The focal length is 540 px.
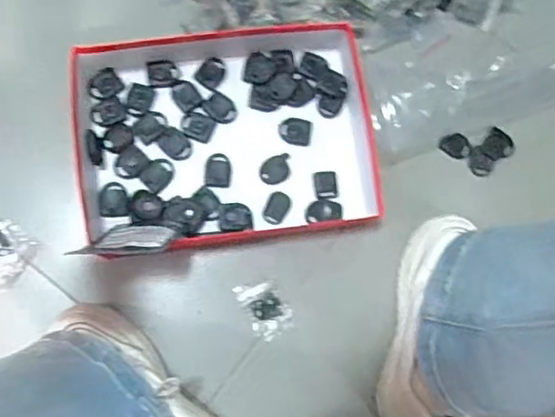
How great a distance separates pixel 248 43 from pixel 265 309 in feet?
1.04

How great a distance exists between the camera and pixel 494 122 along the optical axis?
68.7 cm

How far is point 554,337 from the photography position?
36.1cm

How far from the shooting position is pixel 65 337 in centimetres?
49.0

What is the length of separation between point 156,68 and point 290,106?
16.6 centimetres

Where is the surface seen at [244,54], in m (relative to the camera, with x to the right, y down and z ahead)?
(-0.040, -0.187, 0.657)

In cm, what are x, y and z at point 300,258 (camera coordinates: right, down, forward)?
(2.7, 5.8, 63.6)

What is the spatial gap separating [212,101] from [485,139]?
0.34 meters

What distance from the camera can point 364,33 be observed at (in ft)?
2.20

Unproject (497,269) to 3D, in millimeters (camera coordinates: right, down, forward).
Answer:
(189, 52, 467)

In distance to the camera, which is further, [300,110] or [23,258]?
[300,110]

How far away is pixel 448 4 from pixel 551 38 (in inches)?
5.64

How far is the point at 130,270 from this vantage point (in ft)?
2.00

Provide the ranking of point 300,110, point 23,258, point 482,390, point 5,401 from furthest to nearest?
1. point 300,110
2. point 23,258
3. point 482,390
4. point 5,401

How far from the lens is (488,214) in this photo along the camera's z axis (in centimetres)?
73.6

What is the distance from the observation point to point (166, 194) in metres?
0.62

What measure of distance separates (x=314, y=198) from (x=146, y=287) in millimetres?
218

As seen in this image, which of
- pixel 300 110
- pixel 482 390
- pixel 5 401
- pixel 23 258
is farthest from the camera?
pixel 300 110

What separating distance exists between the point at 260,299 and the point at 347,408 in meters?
0.15

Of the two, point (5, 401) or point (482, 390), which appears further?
point (482, 390)

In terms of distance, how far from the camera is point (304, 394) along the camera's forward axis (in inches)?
23.87

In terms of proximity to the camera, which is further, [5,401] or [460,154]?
[460,154]

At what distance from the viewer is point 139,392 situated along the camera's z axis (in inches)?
18.67
